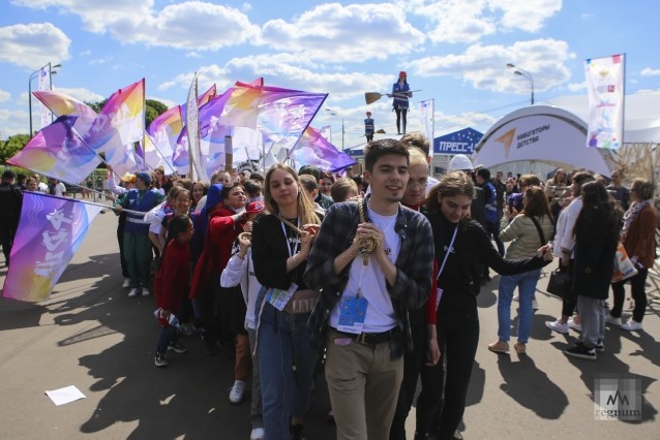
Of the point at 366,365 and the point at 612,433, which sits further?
the point at 612,433

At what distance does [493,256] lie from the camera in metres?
3.16

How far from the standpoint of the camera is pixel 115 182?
33.1ft

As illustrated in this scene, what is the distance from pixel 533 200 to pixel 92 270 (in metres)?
8.42

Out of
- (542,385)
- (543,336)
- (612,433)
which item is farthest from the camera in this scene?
(543,336)

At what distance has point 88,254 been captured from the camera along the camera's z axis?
11.5 metres

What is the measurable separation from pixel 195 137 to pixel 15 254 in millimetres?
2904

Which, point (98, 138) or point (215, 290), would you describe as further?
point (98, 138)

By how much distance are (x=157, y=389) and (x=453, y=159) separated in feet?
15.8

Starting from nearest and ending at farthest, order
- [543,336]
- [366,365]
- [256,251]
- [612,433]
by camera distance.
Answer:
1. [366,365]
2. [256,251]
3. [612,433]
4. [543,336]

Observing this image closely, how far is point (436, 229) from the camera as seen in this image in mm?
2981

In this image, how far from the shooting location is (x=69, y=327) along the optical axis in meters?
6.02

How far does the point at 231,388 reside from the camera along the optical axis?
4256 mm

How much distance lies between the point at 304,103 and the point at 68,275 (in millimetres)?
5617

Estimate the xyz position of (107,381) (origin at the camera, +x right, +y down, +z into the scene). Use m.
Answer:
(-2.09, 1.52, 4.45)

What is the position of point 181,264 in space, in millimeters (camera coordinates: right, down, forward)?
(-1485, 450, 4743)

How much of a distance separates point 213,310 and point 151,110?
211 feet

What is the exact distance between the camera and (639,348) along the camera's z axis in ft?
17.5

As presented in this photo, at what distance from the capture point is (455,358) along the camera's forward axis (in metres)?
3.05

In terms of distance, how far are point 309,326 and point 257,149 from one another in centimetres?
1113

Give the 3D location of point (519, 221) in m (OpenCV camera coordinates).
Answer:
(2.08, 0.02, 5.19)

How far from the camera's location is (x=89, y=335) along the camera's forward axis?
5751mm
